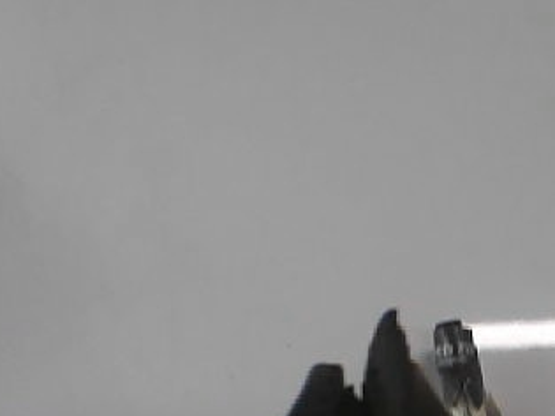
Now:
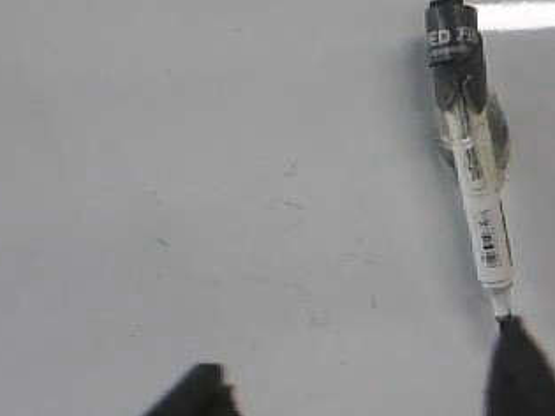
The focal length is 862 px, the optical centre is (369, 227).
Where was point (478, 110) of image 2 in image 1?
[477, 407]
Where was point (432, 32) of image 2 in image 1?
[439, 347]
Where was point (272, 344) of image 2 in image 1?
out of view
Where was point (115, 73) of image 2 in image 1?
[191, 379]
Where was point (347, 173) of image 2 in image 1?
out of view
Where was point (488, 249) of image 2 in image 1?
out of view
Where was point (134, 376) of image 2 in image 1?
out of view
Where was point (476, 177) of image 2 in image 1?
out of view
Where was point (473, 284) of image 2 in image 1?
out of view
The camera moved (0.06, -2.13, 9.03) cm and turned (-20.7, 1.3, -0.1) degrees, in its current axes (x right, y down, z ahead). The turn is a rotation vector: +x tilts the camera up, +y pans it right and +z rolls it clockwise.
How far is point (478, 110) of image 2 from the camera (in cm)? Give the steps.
Same point in image 1: (477, 407)
Lens distortion: small
With the camera's turn undone = (477, 407) rotated by (20.7, -1.3, 0.1) degrees = (456, 92)
Shift in x = 456 - 478 = -22 px
Pixels from centre = 456 - 369 = 87 px
Depth = (focal length * move right - pixels from centre * move ahead) / shift = (862 * 0.06 - 87 * 9.03) / (-22) = (51.72 - 785.61) / (-22) = -733.89 / (-22) = 33.4 cm
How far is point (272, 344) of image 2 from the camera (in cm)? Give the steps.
Same point in image 1: out of view, so can't triangulate
Estimated depth: about 37.1 cm
